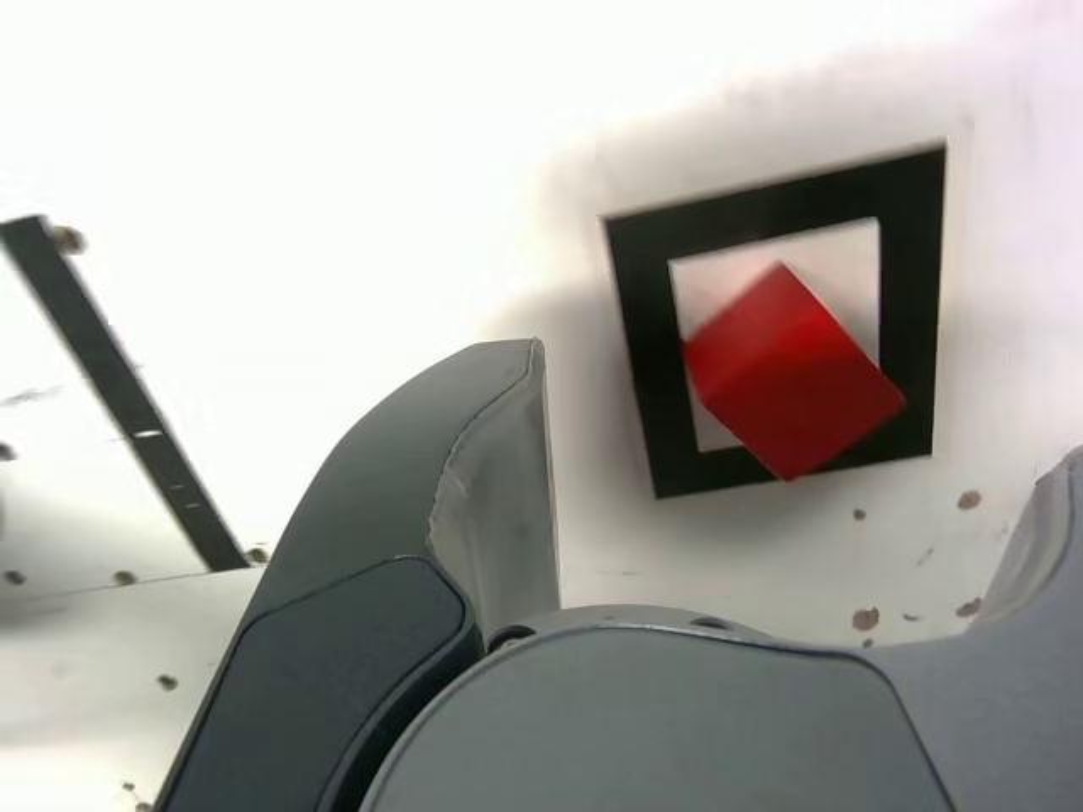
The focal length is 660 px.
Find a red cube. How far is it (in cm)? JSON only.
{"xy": [775, 367], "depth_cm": 17.5}
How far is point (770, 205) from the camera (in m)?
0.193
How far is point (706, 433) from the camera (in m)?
0.232
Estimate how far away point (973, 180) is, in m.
0.186
